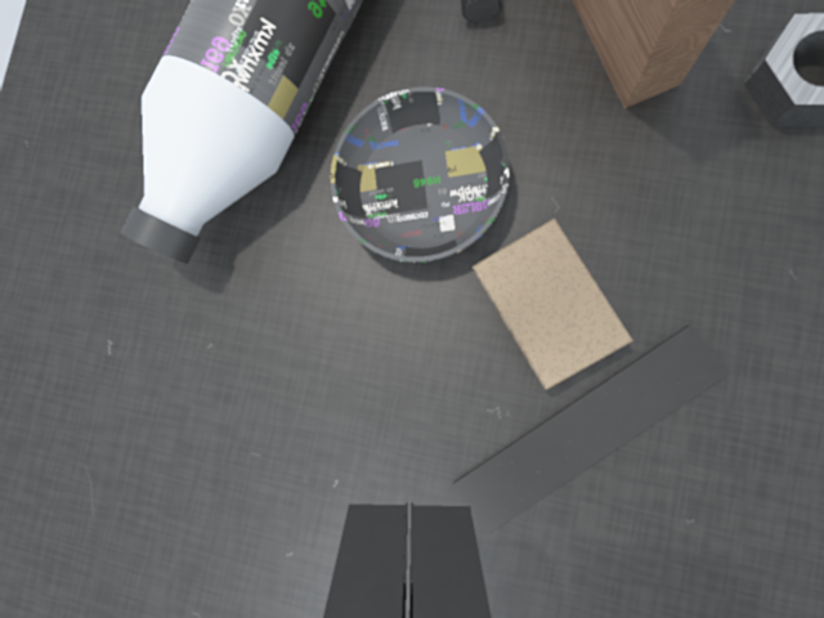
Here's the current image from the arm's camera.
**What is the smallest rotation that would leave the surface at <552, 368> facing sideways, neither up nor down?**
90 deg.

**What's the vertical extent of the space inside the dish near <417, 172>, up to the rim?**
1.7 cm.

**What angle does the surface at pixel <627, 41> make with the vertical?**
0 deg.

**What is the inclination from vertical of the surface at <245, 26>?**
69 deg.

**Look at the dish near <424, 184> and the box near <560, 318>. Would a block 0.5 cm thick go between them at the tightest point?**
Yes.

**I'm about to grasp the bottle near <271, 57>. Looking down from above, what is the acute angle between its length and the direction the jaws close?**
65 deg.

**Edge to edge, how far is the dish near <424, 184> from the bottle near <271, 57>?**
2.0 cm.

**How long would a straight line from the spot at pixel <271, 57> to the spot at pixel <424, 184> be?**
8.4 cm.

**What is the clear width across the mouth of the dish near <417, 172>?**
7.5 cm.

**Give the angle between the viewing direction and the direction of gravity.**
11 deg.

